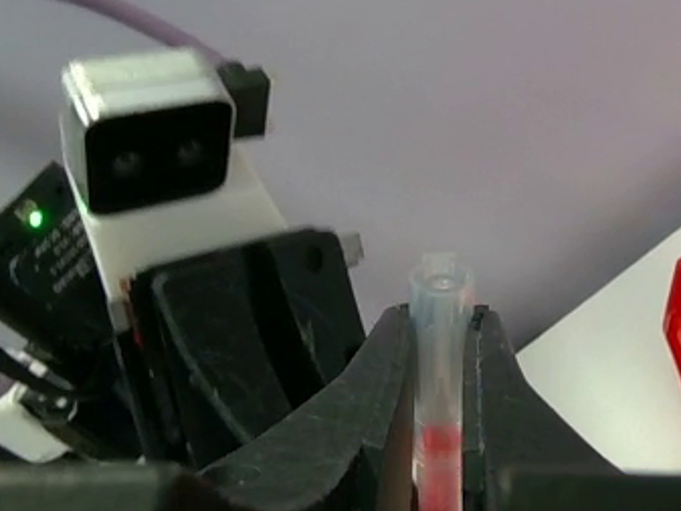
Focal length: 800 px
So is the spot at (316, 172) further from the camera than 200 cm, would you say? Return JSON. -> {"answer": false}
How far is the spot at (152, 49) from where the picture was taken? (Unit: centimetres) Return JSON. -> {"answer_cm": 63.3}
What's the depth to the spot at (162, 97)? (Unit: centimetres) Return JSON. -> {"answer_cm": 22.0}
Is the distance from the camera to the spot at (346, 118) smaller than the distance from the camera to the spot at (320, 291)? Return JSON. -> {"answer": false}
